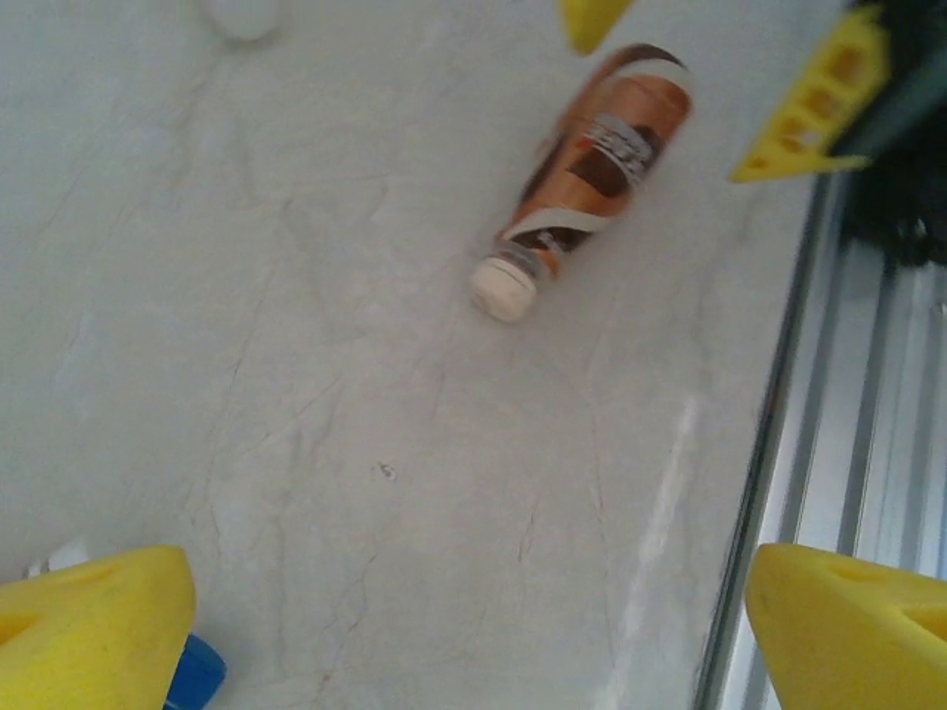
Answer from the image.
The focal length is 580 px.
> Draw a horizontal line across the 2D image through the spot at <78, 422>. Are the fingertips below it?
Yes.
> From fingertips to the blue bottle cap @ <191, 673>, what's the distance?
That's about 0.168 metres.
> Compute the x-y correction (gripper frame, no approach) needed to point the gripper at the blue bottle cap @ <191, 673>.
Move the gripper 0.098 metres left and 0.119 metres down.
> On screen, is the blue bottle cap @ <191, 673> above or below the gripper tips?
The blue bottle cap @ <191, 673> appears below the gripper tips in the 2D image.
